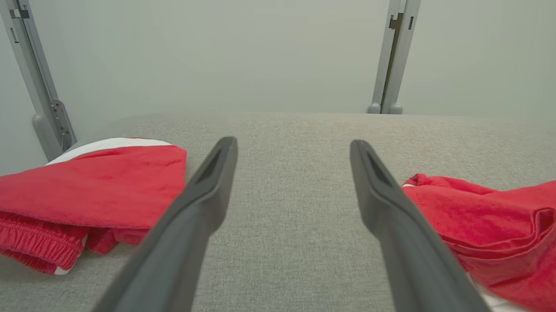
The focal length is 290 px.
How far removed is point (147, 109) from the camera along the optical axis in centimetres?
88.6

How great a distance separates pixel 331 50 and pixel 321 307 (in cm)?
72.2

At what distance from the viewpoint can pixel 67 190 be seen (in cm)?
23.5

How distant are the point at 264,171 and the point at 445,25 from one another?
2.442 feet

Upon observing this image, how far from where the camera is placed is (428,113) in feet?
2.956

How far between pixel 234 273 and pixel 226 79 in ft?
2.274

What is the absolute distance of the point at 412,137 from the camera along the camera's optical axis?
1.381ft

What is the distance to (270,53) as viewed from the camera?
79.7 cm

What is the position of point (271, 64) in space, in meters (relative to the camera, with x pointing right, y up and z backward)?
(-0.019, 0.270, -0.814)

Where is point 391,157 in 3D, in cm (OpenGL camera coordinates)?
(14.9, -0.1, -37.0)

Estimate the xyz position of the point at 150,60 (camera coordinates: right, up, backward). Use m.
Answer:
(-0.369, 0.276, -0.804)

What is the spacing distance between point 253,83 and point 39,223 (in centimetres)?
69.3

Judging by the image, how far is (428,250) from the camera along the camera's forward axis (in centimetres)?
6.6

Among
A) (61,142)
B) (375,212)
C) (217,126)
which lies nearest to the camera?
(375,212)

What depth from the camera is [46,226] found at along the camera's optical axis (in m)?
0.219

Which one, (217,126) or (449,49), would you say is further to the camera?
(449,49)

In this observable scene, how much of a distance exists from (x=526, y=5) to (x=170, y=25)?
985mm

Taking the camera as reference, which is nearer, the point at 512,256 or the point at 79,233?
the point at 512,256

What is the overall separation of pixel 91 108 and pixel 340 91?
2.561ft

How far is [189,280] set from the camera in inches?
2.72

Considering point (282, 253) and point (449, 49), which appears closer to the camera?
point (282, 253)

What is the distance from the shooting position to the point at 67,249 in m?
0.223

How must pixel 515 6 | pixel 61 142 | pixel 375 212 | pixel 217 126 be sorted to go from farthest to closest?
pixel 61 142, pixel 515 6, pixel 217 126, pixel 375 212
